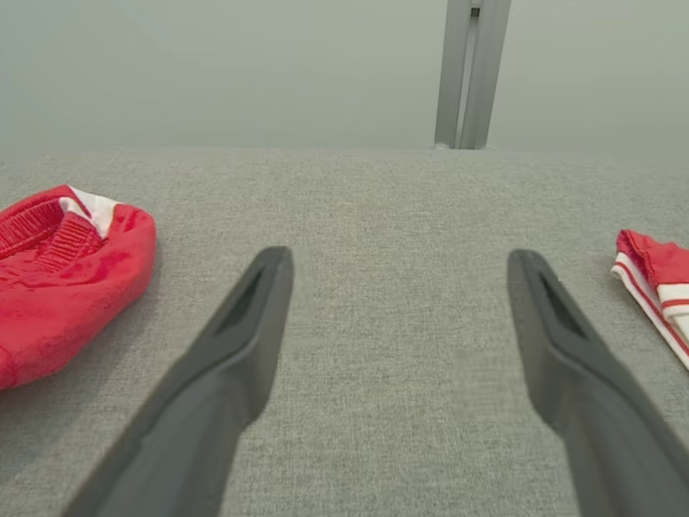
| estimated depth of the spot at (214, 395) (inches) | 3.0 |
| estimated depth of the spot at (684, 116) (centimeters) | 75.1 |
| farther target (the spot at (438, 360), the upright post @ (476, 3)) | upright post @ (476, 3) |
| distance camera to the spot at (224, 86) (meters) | 0.740 |
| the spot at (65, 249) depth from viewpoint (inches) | 11.3 |
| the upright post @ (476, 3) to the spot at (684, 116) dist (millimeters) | 364 |
